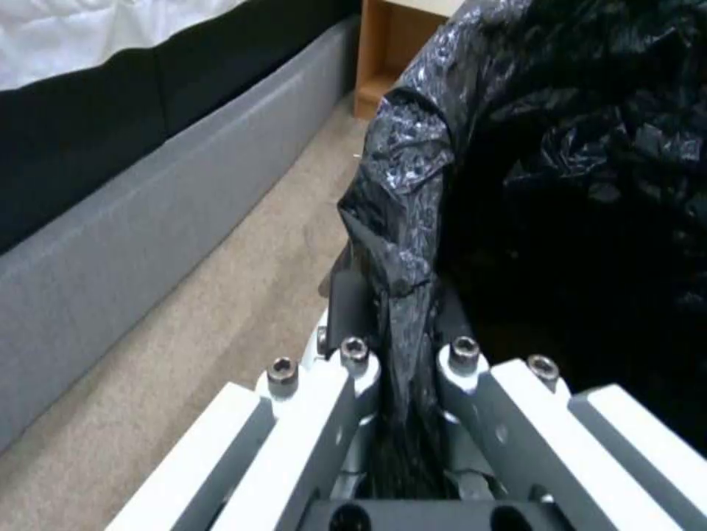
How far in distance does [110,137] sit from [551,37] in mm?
526

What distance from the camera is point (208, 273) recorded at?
670 mm

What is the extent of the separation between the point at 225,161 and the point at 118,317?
0.27 meters

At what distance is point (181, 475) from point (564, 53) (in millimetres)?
176

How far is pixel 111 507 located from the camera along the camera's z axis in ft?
1.40

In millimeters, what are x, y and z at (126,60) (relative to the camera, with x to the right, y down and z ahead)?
(-297, -200, 465)

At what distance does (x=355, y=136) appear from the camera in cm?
107.9

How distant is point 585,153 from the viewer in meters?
0.17

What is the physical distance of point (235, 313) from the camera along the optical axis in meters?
0.62

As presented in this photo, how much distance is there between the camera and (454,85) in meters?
0.13

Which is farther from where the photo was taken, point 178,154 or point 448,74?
point 178,154

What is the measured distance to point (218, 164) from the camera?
657 mm

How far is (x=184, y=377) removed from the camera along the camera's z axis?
539 mm

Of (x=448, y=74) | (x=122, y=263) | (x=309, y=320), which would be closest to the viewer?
(x=448, y=74)

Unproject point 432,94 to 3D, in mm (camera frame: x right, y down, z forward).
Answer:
(26, -43, 121)

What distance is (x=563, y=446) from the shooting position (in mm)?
65

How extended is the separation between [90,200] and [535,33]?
53.0 cm

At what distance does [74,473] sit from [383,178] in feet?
1.73

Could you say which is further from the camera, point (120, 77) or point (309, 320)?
point (309, 320)

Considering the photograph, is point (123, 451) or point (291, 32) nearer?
point (123, 451)

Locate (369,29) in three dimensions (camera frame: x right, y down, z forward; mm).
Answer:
(46, -526, 1067)

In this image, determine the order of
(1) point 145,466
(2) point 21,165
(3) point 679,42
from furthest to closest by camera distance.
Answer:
(1) point 145,466
(2) point 21,165
(3) point 679,42

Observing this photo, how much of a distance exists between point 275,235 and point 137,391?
34.0cm
